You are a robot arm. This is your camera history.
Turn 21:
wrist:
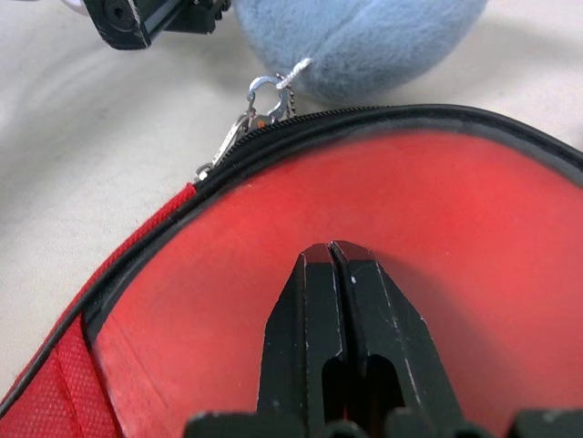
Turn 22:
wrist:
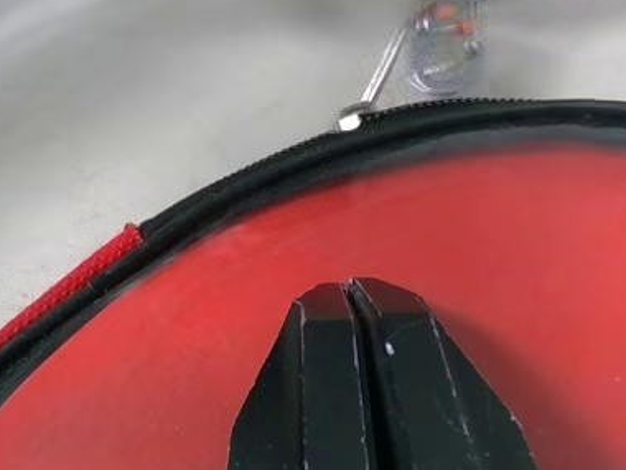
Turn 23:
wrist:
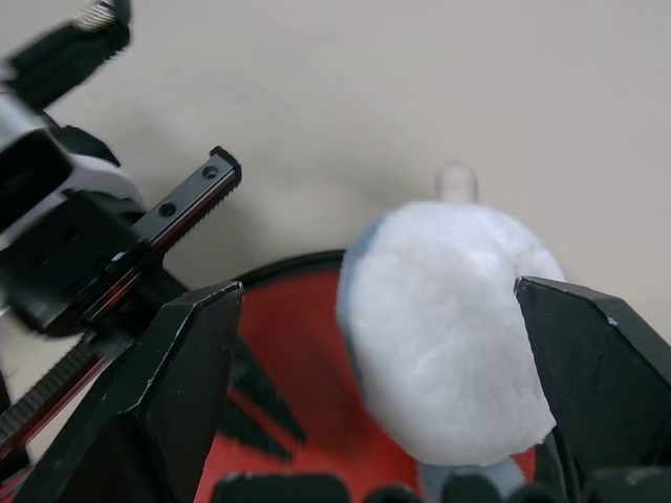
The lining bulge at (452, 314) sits 0.13 metres from the camera.
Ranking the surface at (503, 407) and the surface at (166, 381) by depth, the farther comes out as the surface at (503, 407).
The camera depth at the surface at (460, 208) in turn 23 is 0.14 metres.
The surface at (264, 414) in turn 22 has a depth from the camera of 0.07 metres.
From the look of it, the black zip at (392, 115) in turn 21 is 0.12 metres from the camera.
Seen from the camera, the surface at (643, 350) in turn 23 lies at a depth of 0.06 metres.
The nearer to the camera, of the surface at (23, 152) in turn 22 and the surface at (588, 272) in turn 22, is the surface at (588, 272) in turn 22.
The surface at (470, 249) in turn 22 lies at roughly 0.11 metres from the camera.
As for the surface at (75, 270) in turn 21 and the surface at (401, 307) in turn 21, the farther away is the surface at (75, 270) in turn 21.
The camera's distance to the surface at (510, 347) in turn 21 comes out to 0.09 metres.
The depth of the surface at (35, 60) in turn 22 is 0.18 metres.
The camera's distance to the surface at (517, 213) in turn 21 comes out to 0.10 metres.
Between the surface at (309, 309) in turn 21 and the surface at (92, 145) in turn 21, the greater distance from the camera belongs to the surface at (92, 145) in turn 21.
